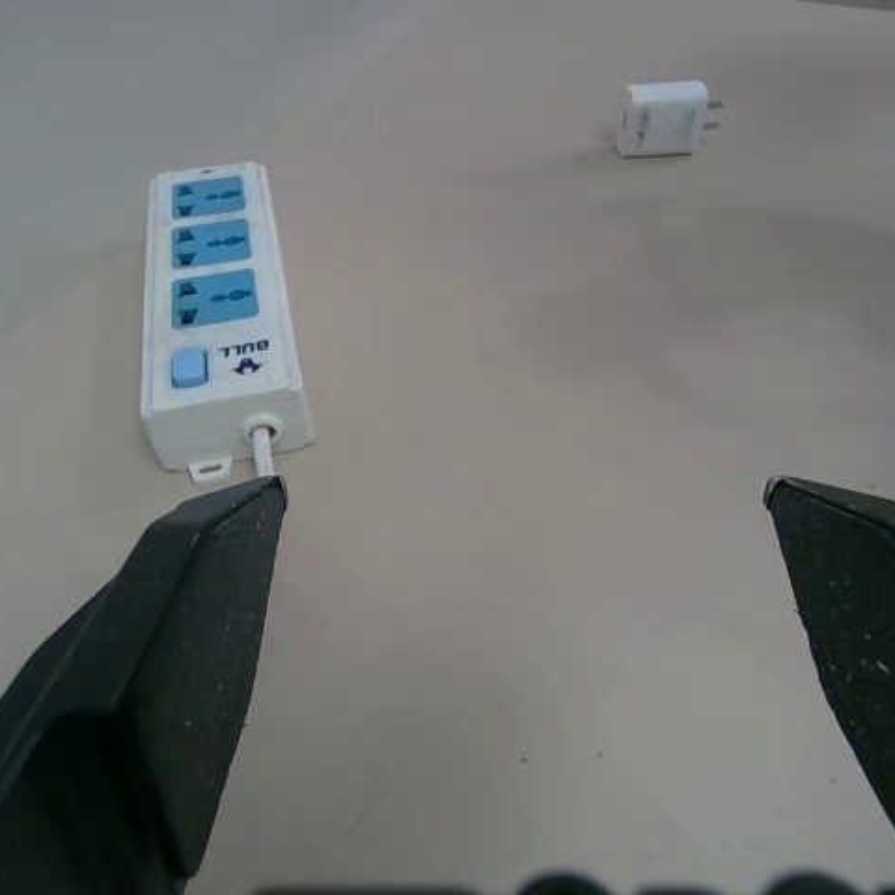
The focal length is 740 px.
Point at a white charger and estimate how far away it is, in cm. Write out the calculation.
Pixel: (662, 122)
Endpoints: (622, 121), (706, 116)
Size in the image = √((706 - 622)² + (121 - 116)²) = 84 px
Actual size ≈ 5.0 cm
Distance = focal length × actual size / size in the image = 740 × 5.0 / 84 = 44.0 cm
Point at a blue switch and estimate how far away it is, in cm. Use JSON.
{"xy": [189, 362], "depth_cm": 25.0}
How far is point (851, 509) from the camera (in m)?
0.08
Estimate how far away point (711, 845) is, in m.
0.19
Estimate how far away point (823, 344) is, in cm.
32.8
